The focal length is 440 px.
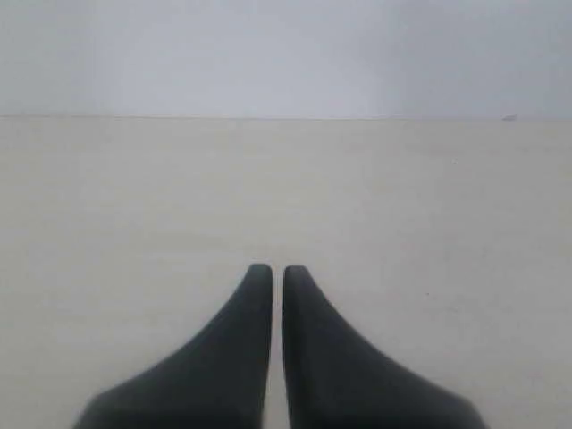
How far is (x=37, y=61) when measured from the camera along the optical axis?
0.59 m

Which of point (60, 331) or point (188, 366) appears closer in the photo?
point (188, 366)

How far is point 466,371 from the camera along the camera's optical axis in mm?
304

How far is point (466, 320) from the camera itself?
0.34 metres

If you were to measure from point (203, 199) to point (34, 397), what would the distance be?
240mm

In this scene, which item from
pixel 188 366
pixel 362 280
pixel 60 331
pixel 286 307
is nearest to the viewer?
pixel 188 366

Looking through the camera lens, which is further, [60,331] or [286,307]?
[60,331]

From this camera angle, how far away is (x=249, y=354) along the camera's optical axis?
7.0cm

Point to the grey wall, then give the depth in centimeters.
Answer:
(286, 53), 59.7 centimeters

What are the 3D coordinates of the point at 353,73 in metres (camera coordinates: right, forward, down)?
(0.097, 0.620, -0.170)

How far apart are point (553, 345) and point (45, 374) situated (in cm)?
35.9

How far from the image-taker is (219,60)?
600mm

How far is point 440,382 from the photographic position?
0.30 m

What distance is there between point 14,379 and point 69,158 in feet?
1.04

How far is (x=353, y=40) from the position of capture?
591 millimetres

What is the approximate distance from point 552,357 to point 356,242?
0.572 ft

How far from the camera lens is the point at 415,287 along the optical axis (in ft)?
1.22

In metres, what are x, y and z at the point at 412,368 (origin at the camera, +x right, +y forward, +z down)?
(0.088, 0.304, 0.119)
